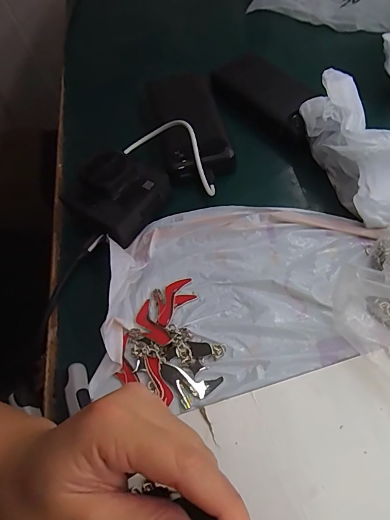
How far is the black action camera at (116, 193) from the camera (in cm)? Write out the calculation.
Edge pixels: (83, 165), (155, 218)
Physical size: about 8.4 cm
Size in the image = sqrt((155 - 83)^2 + (218 - 165)^2) = 89 px
Focal length: about 360 px
Depth = focal length * physical size / size in the image = 360 * 8.4 / 89 = 34.0 cm
